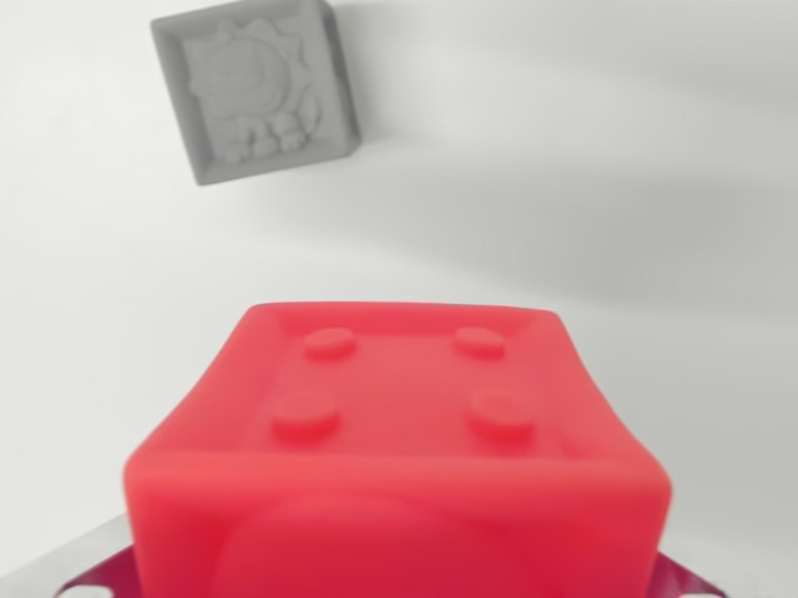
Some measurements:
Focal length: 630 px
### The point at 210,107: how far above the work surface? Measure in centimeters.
4.9 centimeters.

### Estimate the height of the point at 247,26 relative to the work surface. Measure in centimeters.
4.9 centimeters.

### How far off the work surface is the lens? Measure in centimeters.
27.0 centimeters.

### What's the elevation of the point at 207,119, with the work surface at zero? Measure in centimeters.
4.9 centimeters.

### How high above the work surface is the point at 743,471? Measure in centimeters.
0.0 centimeters.

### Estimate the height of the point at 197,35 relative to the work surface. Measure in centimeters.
5.0 centimeters.

